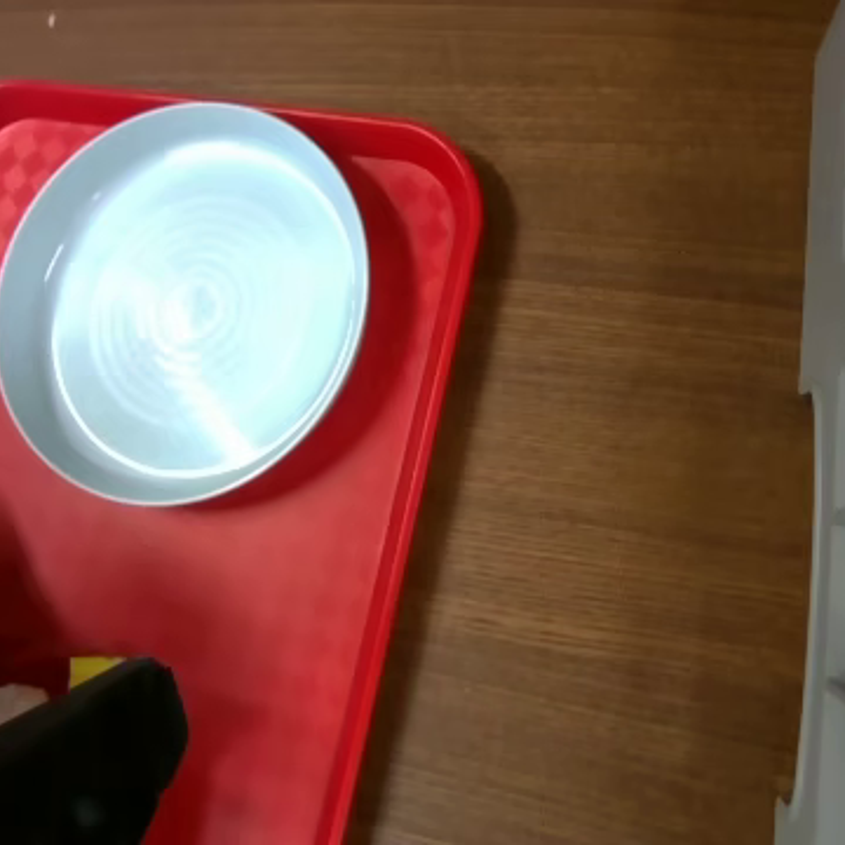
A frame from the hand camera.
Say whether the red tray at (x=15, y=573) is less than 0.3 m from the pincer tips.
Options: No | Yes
No
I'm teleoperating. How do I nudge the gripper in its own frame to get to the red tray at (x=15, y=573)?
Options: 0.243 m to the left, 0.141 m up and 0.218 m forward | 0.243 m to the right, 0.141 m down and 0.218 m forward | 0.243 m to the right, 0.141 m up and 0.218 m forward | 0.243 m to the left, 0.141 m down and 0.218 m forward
0.243 m to the left, 0.141 m down and 0.218 m forward
